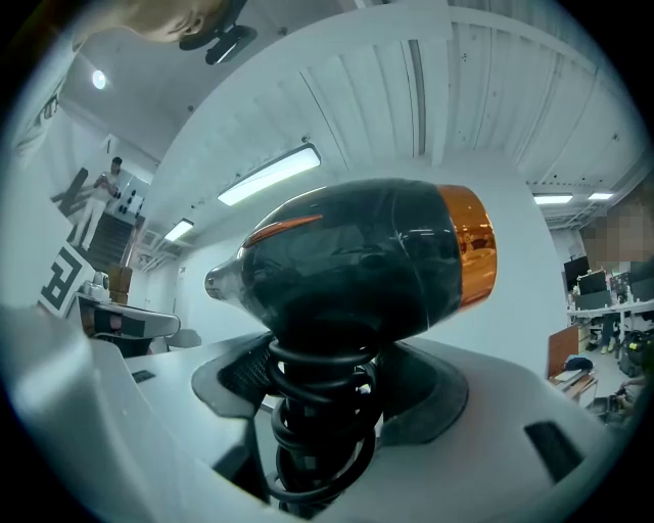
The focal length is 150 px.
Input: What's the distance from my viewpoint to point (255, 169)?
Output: That's 120.3 cm.
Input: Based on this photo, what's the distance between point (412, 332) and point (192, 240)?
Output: approx 429.2 cm
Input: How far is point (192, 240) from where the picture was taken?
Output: It's about 293.2 cm away.
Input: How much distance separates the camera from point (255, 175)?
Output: About 120.1 cm.
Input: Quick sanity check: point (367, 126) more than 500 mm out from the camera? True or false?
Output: True
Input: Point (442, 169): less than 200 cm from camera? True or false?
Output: True
